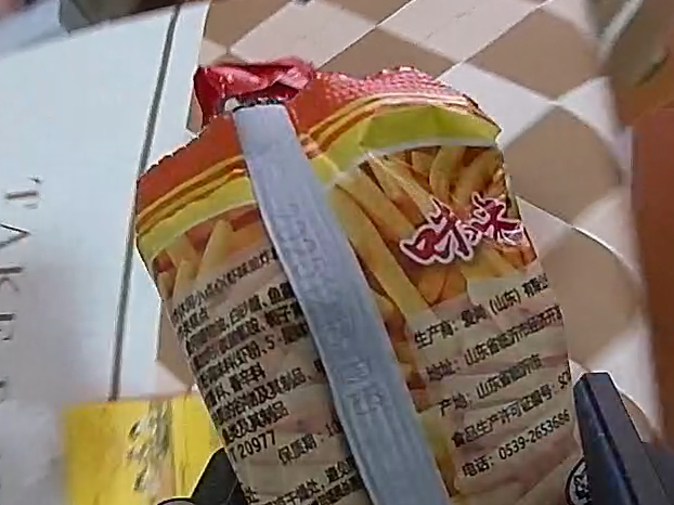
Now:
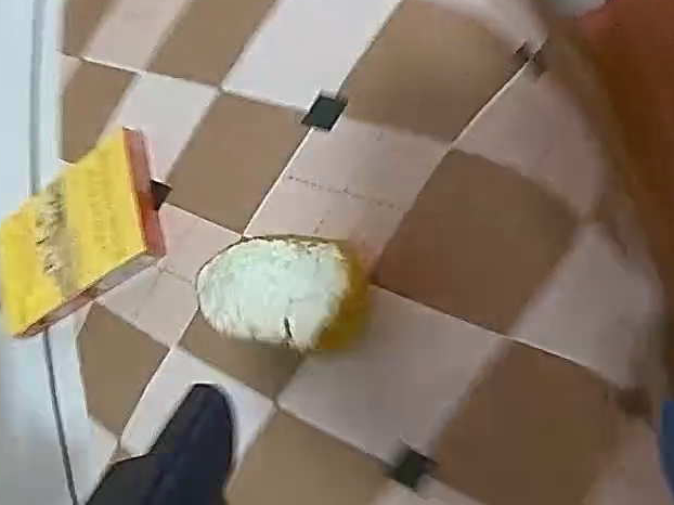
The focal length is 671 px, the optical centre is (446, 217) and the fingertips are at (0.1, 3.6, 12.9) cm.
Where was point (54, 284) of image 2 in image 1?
out of view
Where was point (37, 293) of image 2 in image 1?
[116, 500]
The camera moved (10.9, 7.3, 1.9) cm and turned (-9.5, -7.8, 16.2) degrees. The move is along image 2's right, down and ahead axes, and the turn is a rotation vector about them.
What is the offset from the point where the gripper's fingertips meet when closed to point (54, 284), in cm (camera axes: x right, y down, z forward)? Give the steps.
Same point in image 1: out of view, so can't triangulate
Estimated depth ~ 25.1 cm
Right of the camera ~ -16.8 cm
Down from the camera ~ 2.9 cm
Offset = (right, down, depth) - fingertips = (-16.8, 2.9, 25.1) - (0.1, 3.6, 12.9) = (-16.9, -0.7, 12.2) cm
Would closing now pinch that exact spot? no
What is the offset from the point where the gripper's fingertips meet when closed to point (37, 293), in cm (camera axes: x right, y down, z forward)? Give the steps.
Same point in image 1: (116, 500)
Lens distortion: too large to triangulate
Estimated depth ~ 25.5 cm
Right of the camera ~ -18.1 cm
Down from the camera ~ 3.4 cm
Offset = (right, down, depth) - fingertips = (-18.1, 3.4, 25.5) - (0.1, 3.6, 12.9) = (-18.2, -0.2, 12.6) cm
Would closing now pinch that exact spot? no
